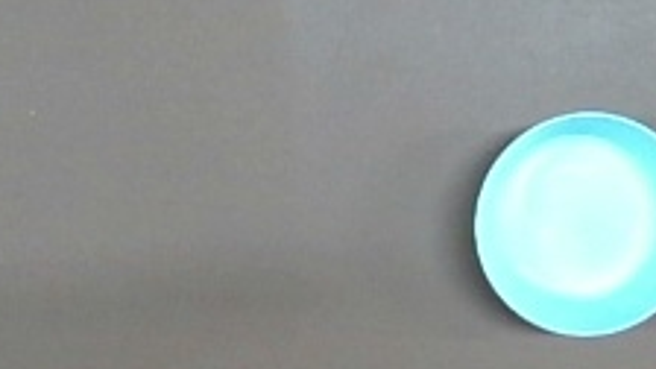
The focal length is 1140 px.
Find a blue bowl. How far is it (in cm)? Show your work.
Location: (590, 200)
Edge pixels: (587, 112), (587, 335)
Size in the image = 335 - 112 = 223 px
True size ≈ 12.1 cm
Distance = focal length * true size / size in the image = 1140 * 12.1 / 223 = 61.9 cm
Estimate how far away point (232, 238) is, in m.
0.647
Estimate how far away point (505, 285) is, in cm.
62.2
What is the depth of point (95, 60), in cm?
63.0
